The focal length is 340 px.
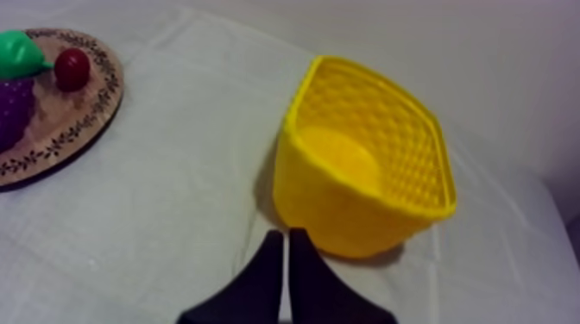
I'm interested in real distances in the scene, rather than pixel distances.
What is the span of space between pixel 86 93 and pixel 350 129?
35.2 cm

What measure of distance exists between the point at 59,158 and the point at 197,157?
0.152 meters

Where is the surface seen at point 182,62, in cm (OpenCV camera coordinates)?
(-17.8, -15.4, 47.2)

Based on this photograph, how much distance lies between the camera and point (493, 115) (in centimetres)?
66.0

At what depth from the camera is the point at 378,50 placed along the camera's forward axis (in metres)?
0.628

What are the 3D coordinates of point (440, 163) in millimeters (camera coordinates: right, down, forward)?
(157, 0, 351)

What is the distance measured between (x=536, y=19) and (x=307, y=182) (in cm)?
61.7

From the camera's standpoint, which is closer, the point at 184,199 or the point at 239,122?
the point at 184,199

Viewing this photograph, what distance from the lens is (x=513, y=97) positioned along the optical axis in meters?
0.625

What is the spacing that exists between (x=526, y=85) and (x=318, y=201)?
0.617 m

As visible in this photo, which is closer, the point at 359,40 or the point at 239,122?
the point at 239,122

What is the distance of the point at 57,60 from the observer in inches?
12.27

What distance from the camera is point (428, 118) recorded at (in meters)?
0.400

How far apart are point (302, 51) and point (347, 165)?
30.9cm

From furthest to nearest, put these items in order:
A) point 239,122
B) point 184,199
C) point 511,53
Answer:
point 511,53 → point 239,122 → point 184,199

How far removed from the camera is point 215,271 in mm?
273

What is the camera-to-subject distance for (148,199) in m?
0.298

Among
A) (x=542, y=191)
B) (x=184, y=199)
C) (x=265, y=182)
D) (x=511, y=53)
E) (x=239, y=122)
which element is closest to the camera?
(x=184, y=199)

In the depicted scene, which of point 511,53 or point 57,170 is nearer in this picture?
point 57,170

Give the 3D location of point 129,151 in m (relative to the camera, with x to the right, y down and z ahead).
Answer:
(-0.182, -0.013, 0.328)

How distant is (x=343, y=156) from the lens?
439 millimetres

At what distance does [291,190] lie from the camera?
292mm

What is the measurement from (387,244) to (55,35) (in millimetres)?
530
